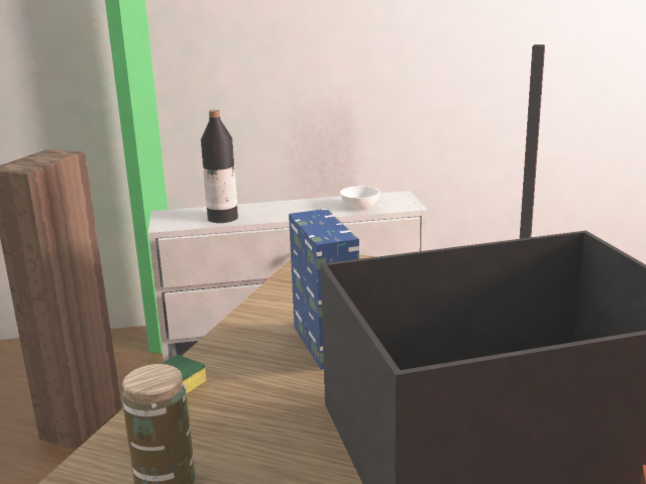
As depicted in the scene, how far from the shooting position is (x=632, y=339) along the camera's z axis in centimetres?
80.6

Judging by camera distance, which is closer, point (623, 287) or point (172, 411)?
point (172, 411)

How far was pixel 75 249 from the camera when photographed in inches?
96.92

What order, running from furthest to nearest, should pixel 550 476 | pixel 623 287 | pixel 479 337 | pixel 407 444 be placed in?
pixel 479 337 → pixel 623 287 → pixel 550 476 → pixel 407 444

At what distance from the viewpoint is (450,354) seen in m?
1.113

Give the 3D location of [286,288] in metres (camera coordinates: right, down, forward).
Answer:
(-0.072, 0.091, 1.479)

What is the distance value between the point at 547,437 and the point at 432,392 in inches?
6.20

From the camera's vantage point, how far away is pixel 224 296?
7.151 ft

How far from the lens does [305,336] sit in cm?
125.4

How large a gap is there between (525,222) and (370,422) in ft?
6.670

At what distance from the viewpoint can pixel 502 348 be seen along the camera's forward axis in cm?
113.3

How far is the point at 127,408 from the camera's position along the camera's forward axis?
0.871 metres

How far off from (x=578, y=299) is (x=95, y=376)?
76.29 inches

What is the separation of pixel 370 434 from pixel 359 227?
1.336m

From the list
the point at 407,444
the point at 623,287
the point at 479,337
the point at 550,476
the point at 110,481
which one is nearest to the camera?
the point at 407,444

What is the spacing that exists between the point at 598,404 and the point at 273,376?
513mm

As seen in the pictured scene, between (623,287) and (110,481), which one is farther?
(623,287)

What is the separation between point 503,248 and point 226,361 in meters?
0.472

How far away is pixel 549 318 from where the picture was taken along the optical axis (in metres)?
1.136

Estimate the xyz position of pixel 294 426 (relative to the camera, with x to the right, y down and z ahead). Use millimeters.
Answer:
(-40, 254, 1049)

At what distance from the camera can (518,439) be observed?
814 mm

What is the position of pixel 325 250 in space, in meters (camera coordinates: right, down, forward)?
(0.004, 0.013, 1.119)
